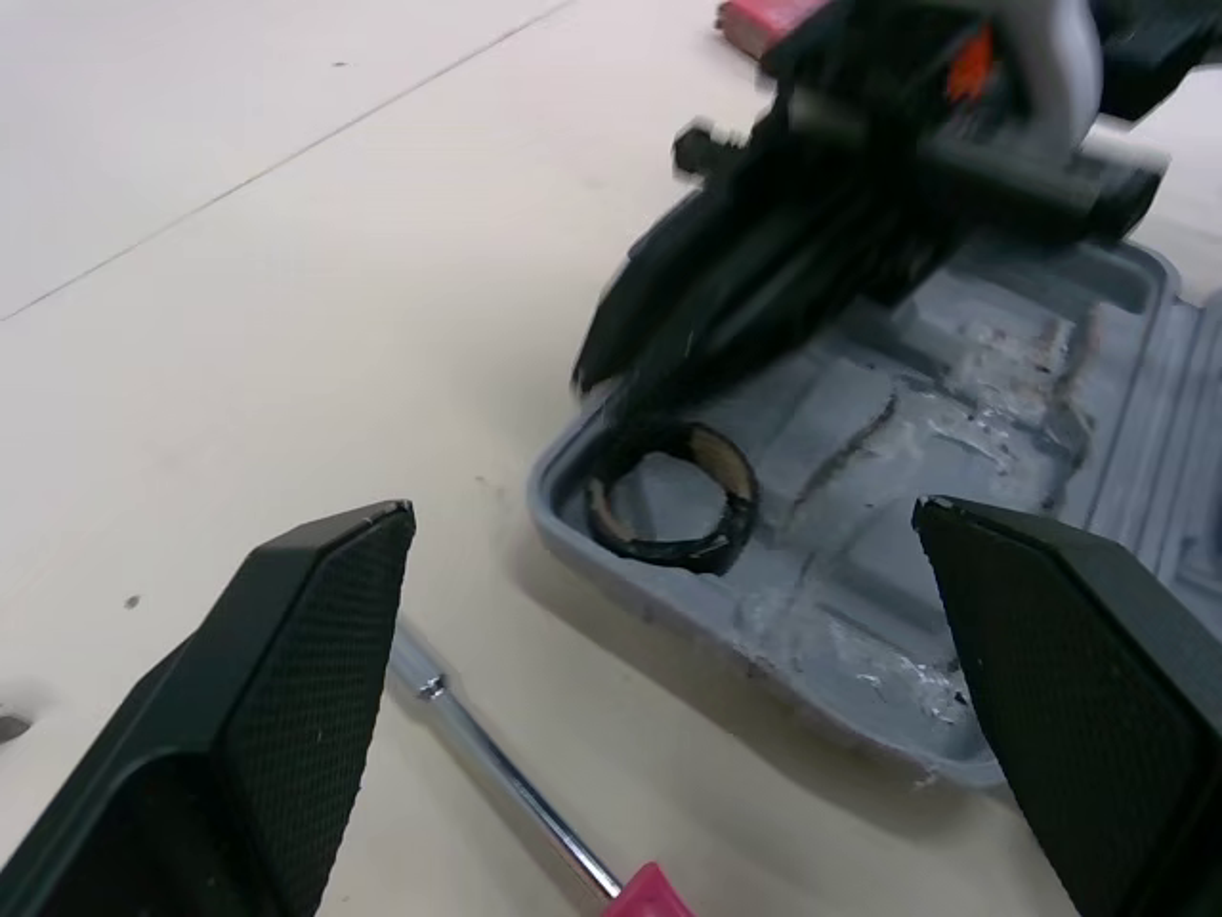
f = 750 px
the dark tape roll span across - 0.041 m.
camera depth of the dark tape roll - 0.190 m.
